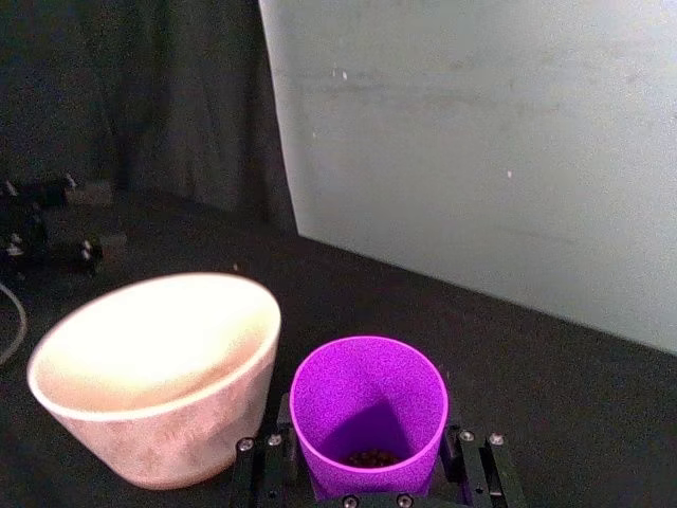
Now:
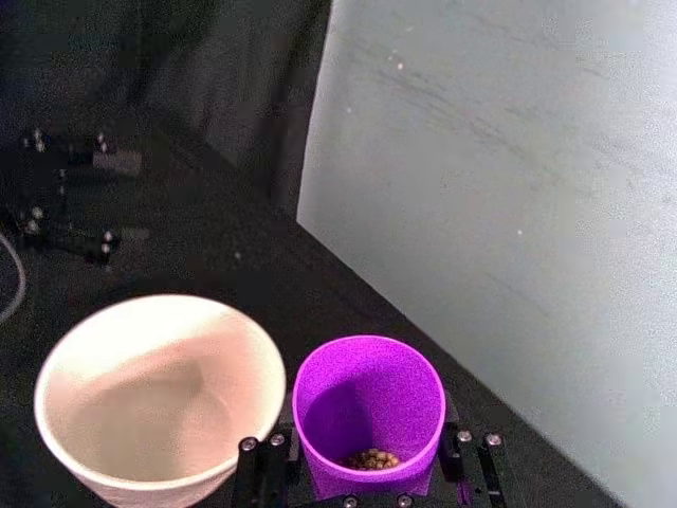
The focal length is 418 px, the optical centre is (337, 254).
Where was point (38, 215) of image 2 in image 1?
[18, 240]
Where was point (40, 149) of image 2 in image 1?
[13, 194]
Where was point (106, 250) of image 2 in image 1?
[87, 256]
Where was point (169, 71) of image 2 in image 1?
[145, 155]
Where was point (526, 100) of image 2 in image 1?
[463, 51]
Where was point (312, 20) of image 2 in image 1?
[254, 66]
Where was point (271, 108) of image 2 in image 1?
[245, 157]
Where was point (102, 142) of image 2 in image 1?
[70, 179]
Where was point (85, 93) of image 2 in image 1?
hidden
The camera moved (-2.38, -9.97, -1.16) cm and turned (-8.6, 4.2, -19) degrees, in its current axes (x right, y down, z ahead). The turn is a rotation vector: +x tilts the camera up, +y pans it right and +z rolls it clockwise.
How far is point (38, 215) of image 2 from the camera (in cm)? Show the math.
Same point in image 1: (18, 240)
Lens distortion: small
With the camera's turn undone = (18, 240) rotated by (8.6, -4.2, 19) degrees = (-11, 55)
Shift in y = 55 - 215 = -160 px
Pixels from centre = 55 - 254 = -199 px
Depth = (focal length × move down - pixels from centre × move ahead) / shift = (418 × (-9.97) - (-199) × (-1.16)) / (-160) = (-4167.46 - 230.84) / (-160) = -4398.3 / (-160) = 27.5 cm
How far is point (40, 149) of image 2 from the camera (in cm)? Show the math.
Same point in image 1: (13, 194)
Lens distortion: small
With the camera's turn undone = (13, 194) rotated by (8.6, -4.2, 19) degrees = (-5, 1)
Shift in y = 1 - 149 = -148 px
Pixels from centre = 1 - 254 = -253 px
Depth = (focal length × move down - pixels from centre × move ahead) / shift = (418 × (-9.97) - (-253) × (-1.16)) / (-148) = (-4167.46 - 293.48) / (-148) = -4460.94 / (-148) = 30.1 cm
